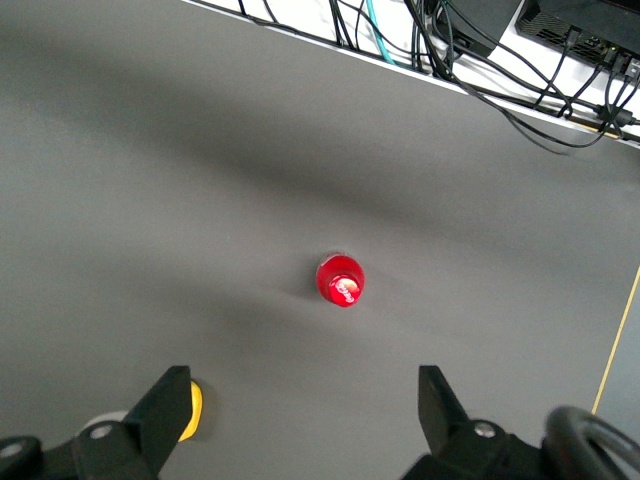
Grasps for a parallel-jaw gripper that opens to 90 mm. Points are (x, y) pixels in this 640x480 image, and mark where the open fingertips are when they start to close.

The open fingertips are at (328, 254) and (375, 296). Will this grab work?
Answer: Yes

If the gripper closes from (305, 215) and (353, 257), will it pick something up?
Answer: No

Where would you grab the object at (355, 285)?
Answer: [[315, 292], [367, 266]]

